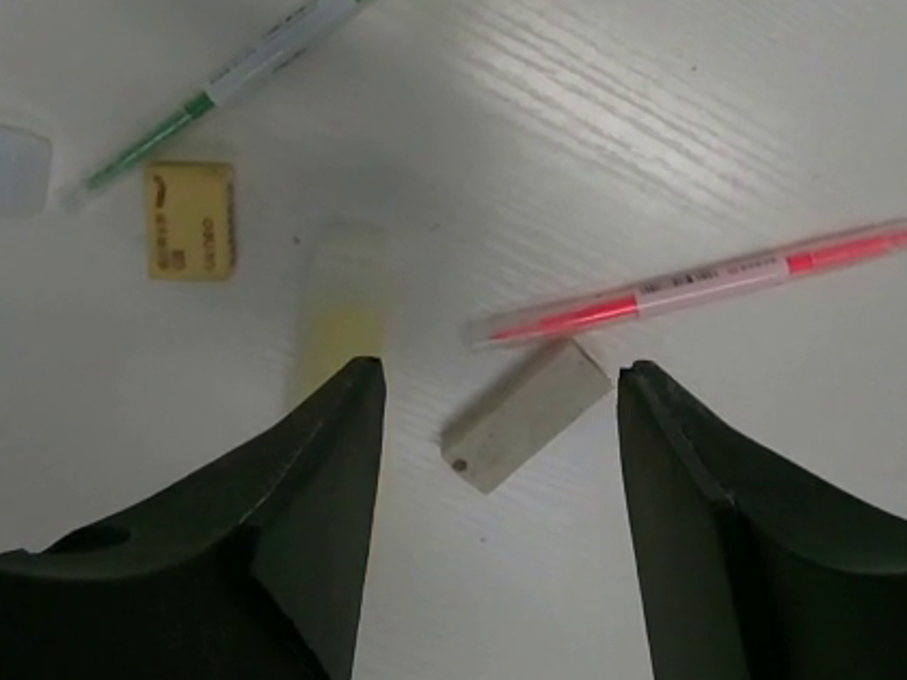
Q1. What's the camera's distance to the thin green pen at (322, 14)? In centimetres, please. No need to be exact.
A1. Roughly 24 centimetres

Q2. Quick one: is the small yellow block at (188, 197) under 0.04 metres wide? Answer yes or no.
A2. Yes

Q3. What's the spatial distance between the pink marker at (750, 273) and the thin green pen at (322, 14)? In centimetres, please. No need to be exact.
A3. Roughly 15 centimetres

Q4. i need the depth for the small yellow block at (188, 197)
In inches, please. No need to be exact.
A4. Roughly 9 inches

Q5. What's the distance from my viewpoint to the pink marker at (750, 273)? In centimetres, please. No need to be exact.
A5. Roughly 26 centimetres

